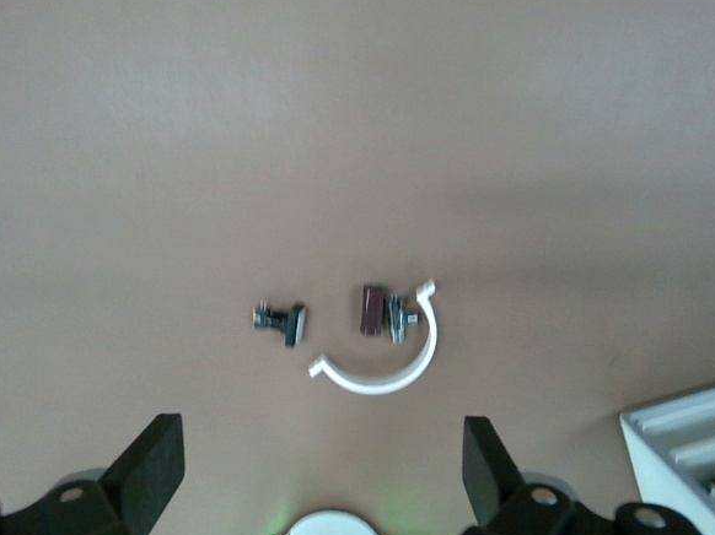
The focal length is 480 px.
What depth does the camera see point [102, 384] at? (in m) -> 0.654
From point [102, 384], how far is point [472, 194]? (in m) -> 0.558
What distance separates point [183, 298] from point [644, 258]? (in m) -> 0.588
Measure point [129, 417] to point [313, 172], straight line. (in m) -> 0.435
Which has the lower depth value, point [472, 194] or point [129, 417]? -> point [472, 194]
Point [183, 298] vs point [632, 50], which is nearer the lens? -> point [632, 50]
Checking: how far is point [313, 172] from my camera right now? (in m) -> 0.571
